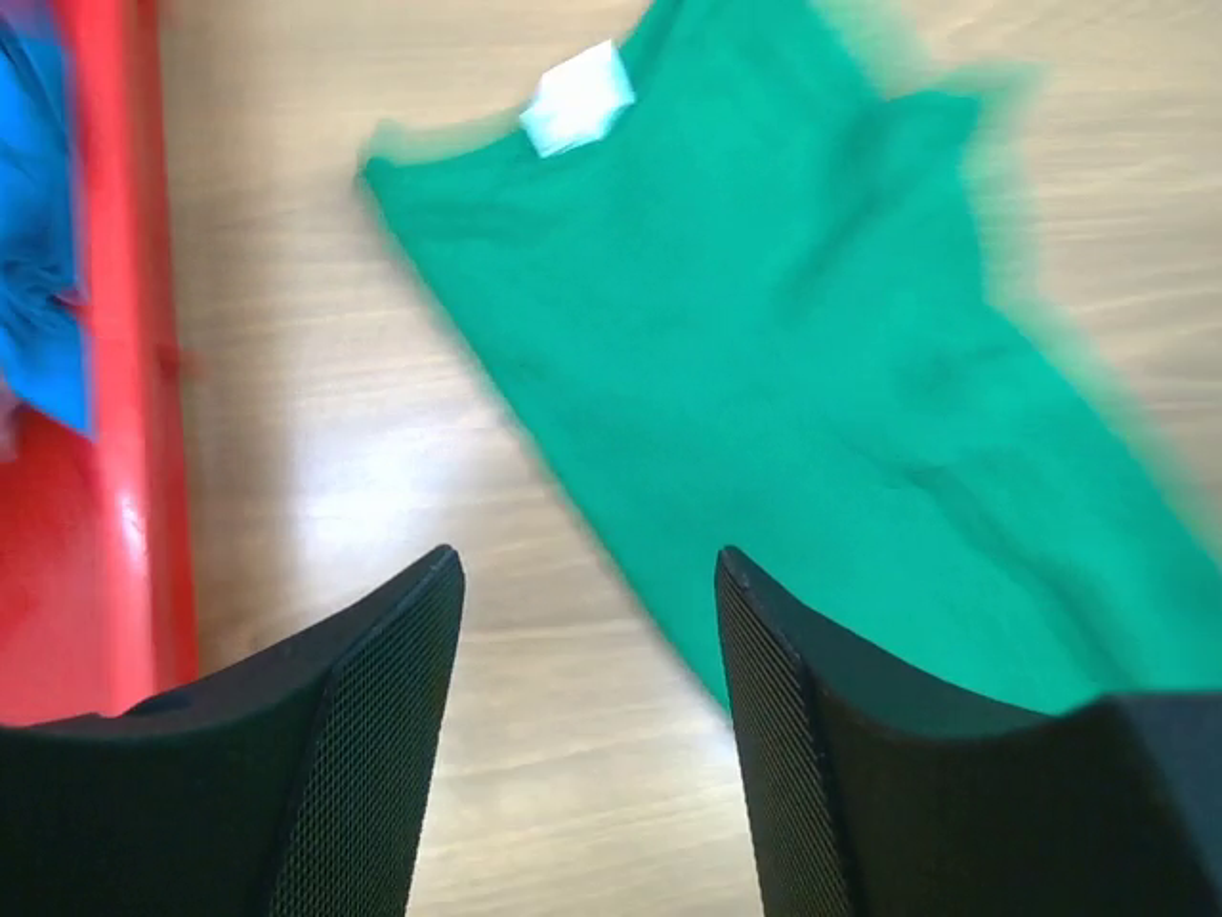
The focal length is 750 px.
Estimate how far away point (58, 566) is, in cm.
28.3
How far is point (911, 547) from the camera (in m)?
0.330
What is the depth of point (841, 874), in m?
0.067
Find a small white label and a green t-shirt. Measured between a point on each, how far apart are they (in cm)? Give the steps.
Small white label: at (583, 94), depth ~ 31.9 cm
Green t-shirt: at (728, 310), depth ~ 31.8 cm
Gap across the image ~ 11.2 cm
Depth gap = 31.9 - 31.8 = 0.1 cm
Straight-line distance = sqrt(gap across the image**2 + depth gap**2) = sqrt(11.2**2 + 0.1**2) = 11.2 cm
